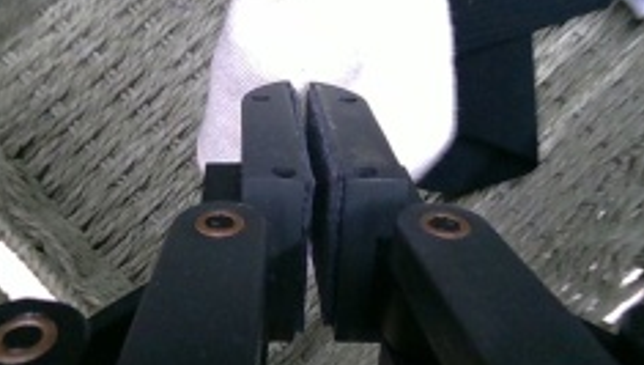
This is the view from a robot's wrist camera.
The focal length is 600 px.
(1) What's the distance to the surface at [554, 198] from the camera position, in millimeters?
Solution: 260
(2) Depth reading at the basket floor at pixel [91, 80], in millimeters?
Solution: 234
(3) Determine whether the surface at [330, 267] or the surface at [116, 215] is closer to the camera.
Solution: surface at [330, 267]
(4) Distance, the basket floor at pixel [91, 80] to the surface at [563, 275], in millimeters?
Solution: 202
(5) distance camera the surface at [563, 275]
Use millimeters.
Solution: 242
(6) What's the distance from my viewpoint to the surface at [354, 256], in millimeters?
Solution: 88
